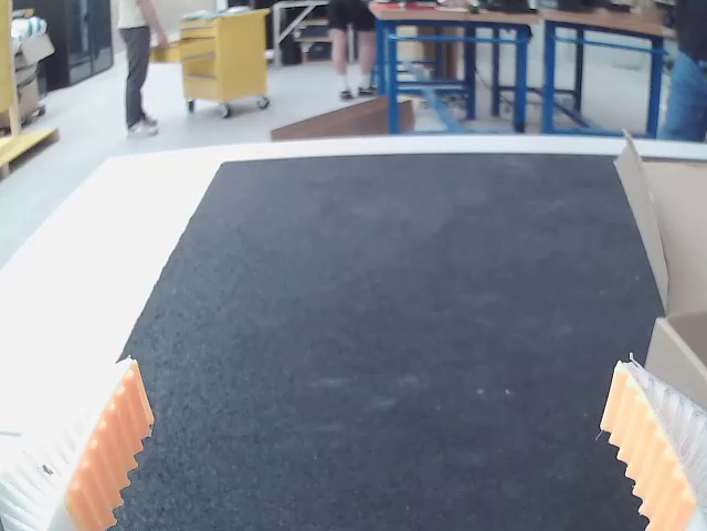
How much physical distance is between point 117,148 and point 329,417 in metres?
4.28

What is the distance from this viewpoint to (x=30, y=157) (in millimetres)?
4147

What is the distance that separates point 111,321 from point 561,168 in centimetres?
69.1

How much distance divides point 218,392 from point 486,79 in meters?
5.31

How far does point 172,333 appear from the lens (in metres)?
0.51

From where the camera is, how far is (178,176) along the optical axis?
92.1cm

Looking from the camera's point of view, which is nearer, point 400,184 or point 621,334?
point 621,334

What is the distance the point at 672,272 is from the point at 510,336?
16.9 cm

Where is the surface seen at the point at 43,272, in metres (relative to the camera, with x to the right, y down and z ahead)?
(-0.412, -0.005, 0.638)

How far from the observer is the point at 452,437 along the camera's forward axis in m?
0.39

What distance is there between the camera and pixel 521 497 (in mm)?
338

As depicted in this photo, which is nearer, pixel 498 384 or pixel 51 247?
pixel 498 384

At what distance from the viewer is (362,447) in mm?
383

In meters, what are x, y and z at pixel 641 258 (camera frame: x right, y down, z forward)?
(0.289, -0.020, 0.623)

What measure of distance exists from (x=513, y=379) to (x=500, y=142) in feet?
2.27

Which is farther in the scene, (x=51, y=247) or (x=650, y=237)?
(x=51, y=247)

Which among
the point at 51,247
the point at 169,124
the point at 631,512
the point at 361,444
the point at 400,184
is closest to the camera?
the point at 631,512

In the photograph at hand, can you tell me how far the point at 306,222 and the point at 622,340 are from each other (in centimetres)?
39.6

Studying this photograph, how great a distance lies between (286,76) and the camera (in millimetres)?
6597

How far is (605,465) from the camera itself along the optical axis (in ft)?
1.17

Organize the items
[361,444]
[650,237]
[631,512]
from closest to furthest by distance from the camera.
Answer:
[631,512]
[650,237]
[361,444]

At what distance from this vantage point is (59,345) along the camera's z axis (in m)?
0.50

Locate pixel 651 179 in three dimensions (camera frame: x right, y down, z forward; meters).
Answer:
(0.196, -0.070, 0.398)
